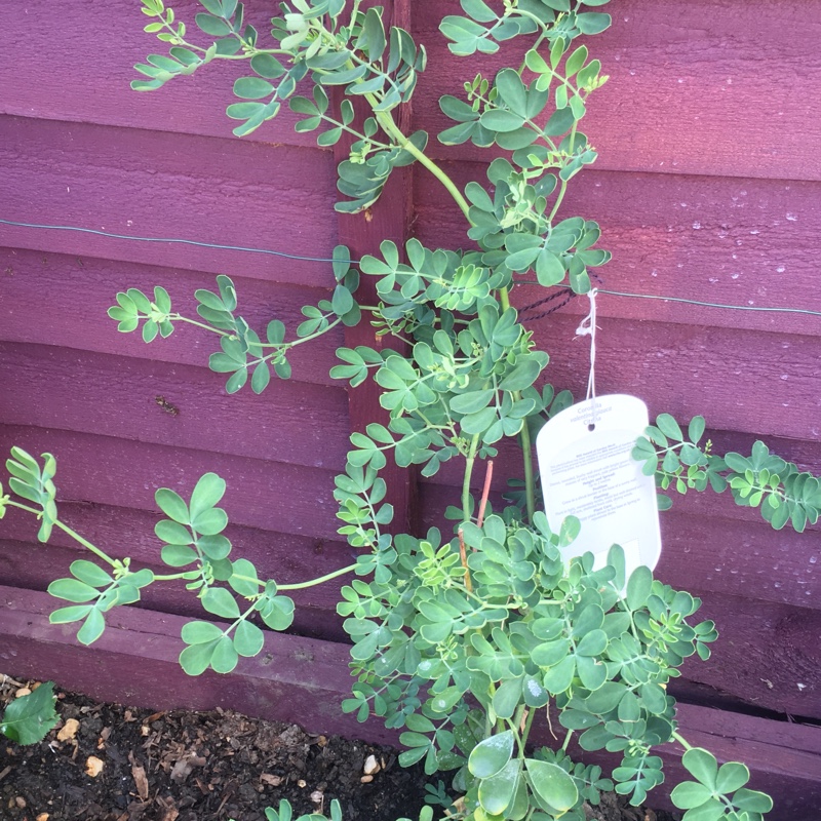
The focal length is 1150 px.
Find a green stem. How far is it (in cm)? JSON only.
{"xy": [423, 160], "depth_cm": 77.5}
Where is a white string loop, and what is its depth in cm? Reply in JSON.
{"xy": [591, 333], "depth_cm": 82.4}
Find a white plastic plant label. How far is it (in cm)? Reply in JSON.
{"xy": [601, 478], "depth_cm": 84.6}
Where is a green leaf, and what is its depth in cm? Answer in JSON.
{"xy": [552, 785], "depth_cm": 70.6}
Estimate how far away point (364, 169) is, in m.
0.798
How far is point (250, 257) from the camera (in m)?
0.911
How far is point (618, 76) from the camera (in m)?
0.784
